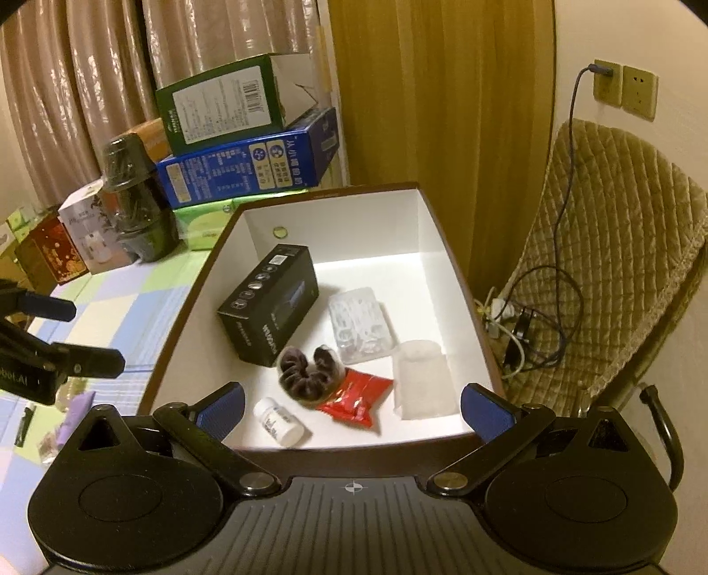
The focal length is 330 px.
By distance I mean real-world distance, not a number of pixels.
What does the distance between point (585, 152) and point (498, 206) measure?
30.2 centimetres

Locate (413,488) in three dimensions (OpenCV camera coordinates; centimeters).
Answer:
(1.2, 3.4, 5.6)

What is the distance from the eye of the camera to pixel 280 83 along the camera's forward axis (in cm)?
38.9

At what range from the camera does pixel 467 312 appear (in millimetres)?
245

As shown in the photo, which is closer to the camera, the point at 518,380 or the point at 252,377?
the point at 252,377

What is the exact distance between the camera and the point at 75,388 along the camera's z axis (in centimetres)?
35.7

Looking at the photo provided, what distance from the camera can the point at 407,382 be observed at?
0.325 metres

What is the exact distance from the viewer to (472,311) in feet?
0.780

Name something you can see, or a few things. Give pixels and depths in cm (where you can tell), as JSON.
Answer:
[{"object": "clear moulded plastic case", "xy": [361, 325]}, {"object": "dark velvet scrunchie", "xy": [310, 372], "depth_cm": 31.4}, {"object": "red foil sachet", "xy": [356, 398], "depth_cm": 29.0}, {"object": "long black carton", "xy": [270, 305], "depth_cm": 33.6}, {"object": "small white pill bottle", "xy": [279, 423], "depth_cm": 27.9}]

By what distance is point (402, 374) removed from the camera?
13.12 inches

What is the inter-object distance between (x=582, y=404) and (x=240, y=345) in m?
0.523

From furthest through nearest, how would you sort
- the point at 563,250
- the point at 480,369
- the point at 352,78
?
the point at 563,250, the point at 352,78, the point at 480,369

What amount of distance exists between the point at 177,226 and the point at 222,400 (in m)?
0.543

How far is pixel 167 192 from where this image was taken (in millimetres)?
491

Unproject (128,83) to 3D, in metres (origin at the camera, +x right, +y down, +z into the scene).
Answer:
(-1.025, -1.028, 0.990)

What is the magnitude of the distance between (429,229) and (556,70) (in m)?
0.598

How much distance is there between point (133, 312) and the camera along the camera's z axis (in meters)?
0.470

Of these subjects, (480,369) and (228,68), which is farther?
(228,68)
